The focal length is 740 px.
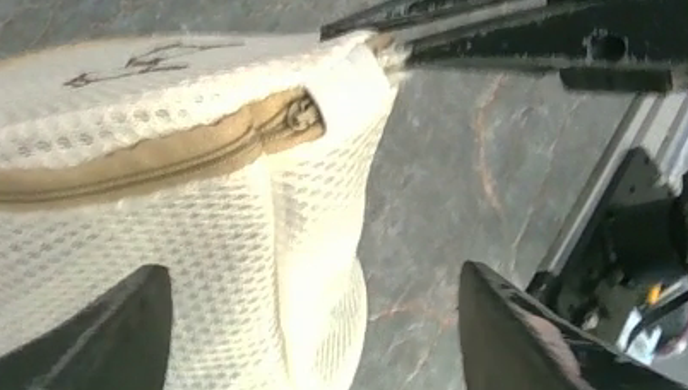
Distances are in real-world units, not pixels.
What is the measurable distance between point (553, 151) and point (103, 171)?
48.8cm

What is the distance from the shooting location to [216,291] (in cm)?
19.1

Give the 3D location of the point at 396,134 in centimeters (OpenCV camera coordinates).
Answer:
(3.5, -4.1, 50.4)

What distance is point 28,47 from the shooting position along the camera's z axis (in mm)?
371

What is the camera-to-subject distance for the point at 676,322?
0.630m

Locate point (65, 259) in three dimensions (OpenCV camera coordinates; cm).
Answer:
(-6.8, 1.6, 18.0)

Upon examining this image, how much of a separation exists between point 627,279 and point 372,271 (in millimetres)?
236

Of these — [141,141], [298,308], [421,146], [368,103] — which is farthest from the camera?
[421,146]

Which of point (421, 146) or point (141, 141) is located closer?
point (141, 141)

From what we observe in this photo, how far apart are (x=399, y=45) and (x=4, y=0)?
25.6 cm

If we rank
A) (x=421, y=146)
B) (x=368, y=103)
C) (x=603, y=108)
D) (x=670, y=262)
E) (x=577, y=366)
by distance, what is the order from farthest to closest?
(x=603, y=108), (x=670, y=262), (x=421, y=146), (x=368, y=103), (x=577, y=366)

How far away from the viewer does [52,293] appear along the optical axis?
7.45 inches

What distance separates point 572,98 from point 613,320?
185 millimetres

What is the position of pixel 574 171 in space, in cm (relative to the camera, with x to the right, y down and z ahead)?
(18.7, -1.9, 60.7)

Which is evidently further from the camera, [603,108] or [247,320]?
[603,108]

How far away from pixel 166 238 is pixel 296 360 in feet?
0.205

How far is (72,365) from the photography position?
0.297ft

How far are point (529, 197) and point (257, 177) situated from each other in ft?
1.397

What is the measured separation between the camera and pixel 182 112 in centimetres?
16.5

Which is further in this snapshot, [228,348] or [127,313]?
[228,348]

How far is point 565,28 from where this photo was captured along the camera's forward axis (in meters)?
0.189

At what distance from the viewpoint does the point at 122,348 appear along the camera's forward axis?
10.4cm

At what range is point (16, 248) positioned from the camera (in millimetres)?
177
